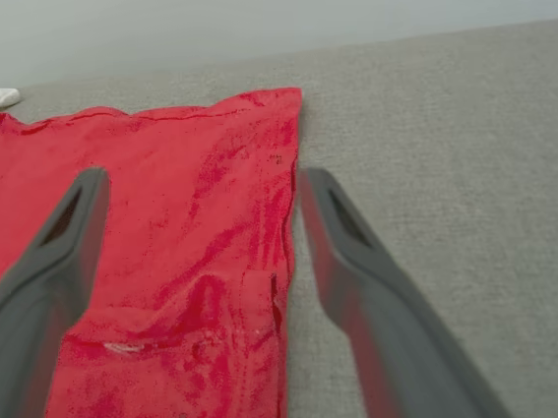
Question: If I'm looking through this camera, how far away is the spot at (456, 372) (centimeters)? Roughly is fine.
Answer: 7 cm

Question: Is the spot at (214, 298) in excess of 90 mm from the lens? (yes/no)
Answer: Yes

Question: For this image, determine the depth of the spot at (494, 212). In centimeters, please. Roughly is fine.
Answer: 25 cm

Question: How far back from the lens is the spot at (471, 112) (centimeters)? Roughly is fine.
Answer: 31 cm

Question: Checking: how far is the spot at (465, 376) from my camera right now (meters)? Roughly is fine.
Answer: 0.07 m

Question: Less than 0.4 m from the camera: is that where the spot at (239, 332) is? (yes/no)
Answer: Yes

